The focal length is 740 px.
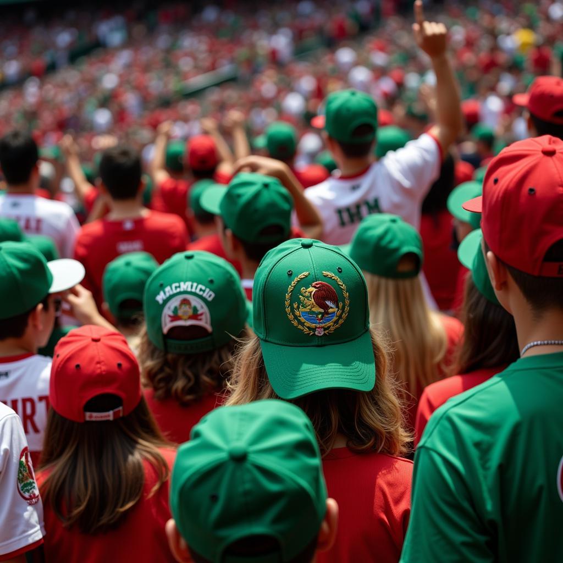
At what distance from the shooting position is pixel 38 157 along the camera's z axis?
530 cm

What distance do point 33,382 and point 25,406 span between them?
9 centimetres

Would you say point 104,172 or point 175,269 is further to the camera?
point 104,172

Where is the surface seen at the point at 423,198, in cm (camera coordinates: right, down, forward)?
(94, -55, 493)

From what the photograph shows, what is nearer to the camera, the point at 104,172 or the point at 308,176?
the point at 104,172

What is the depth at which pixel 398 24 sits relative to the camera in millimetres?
23422

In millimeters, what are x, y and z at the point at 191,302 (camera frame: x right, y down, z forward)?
(-331, 77, 2705)

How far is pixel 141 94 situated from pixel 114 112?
224 cm

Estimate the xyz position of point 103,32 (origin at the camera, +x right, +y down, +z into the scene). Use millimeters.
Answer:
(-7956, -11153, 33094)

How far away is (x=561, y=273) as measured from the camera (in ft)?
5.12

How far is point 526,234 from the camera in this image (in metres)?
1.56

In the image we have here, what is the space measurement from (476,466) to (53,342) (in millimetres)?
2470

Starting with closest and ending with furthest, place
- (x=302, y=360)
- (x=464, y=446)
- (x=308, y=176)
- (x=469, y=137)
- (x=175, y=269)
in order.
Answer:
(x=464, y=446), (x=302, y=360), (x=175, y=269), (x=308, y=176), (x=469, y=137)

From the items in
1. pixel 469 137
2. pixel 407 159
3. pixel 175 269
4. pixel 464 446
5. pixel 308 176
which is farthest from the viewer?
pixel 469 137

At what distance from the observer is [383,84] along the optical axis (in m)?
15.5

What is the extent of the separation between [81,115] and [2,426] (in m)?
22.6

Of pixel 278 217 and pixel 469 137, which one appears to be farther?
pixel 469 137

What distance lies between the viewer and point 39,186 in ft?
27.7

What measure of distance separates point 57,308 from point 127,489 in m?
1.36

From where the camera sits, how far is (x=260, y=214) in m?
3.38

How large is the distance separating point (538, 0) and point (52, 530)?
72.9 ft

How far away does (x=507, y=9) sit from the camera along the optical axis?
21.2 meters

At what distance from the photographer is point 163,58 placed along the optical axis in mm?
28406
